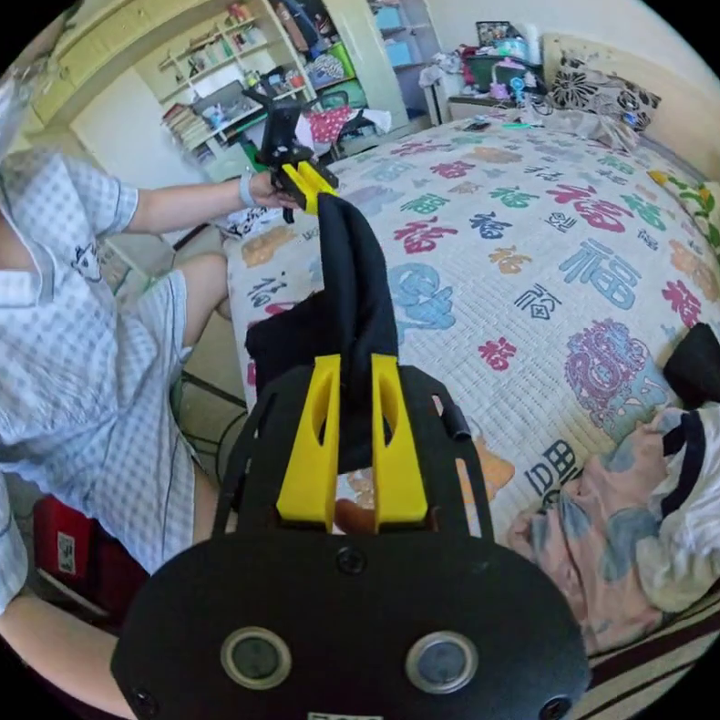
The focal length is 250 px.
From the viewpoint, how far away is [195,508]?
291mm

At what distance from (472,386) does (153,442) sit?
46.3cm

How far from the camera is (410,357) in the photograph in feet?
1.069

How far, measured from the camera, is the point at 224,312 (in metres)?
0.654

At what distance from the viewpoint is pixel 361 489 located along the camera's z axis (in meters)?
0.263

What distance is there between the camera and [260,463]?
68 millimetres

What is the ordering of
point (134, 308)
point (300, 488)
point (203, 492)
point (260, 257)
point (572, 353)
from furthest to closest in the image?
point (260, 257), point (134, 308), point (203, 492), point (572, 353), point (300, 488)

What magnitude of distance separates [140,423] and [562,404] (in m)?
0.584

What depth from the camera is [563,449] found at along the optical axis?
0.709ft

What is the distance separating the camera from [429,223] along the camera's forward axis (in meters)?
0.453

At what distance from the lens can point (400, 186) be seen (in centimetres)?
57.9

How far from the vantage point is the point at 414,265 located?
0.406m

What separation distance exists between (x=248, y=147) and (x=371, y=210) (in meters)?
2.198

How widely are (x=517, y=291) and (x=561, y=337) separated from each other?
9.4cm

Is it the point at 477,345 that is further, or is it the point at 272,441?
the point at 477,345

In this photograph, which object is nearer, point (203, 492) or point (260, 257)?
point (203, 492)

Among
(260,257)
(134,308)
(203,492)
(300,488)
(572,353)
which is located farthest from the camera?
(260,257)

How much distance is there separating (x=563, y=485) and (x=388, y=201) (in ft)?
2.091

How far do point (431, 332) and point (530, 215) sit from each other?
0.349 metres

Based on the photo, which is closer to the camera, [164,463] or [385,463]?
[385,463]

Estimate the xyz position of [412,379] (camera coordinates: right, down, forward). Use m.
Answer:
(0.021, 0.008, 0.101)

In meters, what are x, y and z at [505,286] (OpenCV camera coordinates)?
(0.214, -0.108, 0.332)

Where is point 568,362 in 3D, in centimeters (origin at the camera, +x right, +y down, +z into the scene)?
(25.8, 0.1, 25.4)
